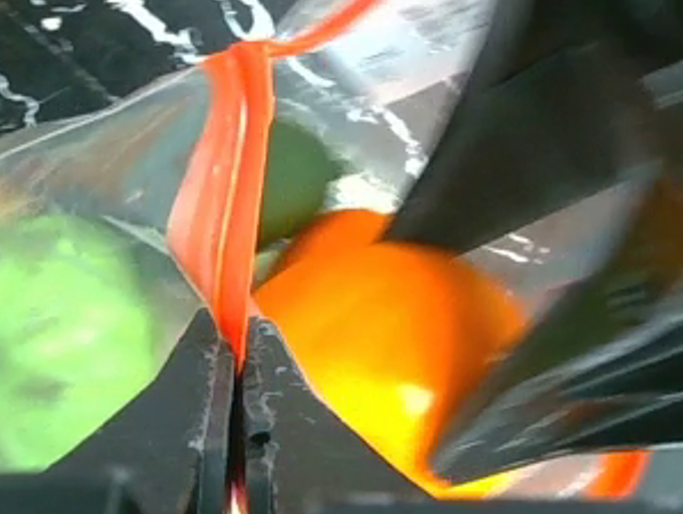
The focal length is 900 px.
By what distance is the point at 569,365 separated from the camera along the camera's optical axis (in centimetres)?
17.3

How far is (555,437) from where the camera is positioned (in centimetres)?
19.5

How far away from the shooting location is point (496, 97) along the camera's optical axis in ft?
0.638

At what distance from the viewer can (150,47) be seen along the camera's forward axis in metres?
0.413

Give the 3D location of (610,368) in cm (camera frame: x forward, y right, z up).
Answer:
(17.8, 5.1, -2.1)

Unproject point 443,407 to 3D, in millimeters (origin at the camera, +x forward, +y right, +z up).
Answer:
(206, 23, -34)

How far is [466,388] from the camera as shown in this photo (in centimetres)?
20.8

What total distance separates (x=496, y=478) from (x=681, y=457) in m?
0.273

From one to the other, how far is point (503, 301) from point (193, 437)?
5.59 inches

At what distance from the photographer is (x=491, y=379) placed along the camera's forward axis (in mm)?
189

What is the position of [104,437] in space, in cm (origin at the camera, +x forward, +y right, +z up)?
(9.2, -2.5, -1.9)

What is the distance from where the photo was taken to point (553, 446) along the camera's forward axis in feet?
0.646

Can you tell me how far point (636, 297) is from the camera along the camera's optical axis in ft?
0.518

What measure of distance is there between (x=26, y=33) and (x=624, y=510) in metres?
0.404

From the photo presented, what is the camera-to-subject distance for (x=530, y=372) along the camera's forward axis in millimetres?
180

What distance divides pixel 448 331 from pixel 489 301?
1.5 centimetres

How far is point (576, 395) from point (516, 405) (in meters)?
0.012
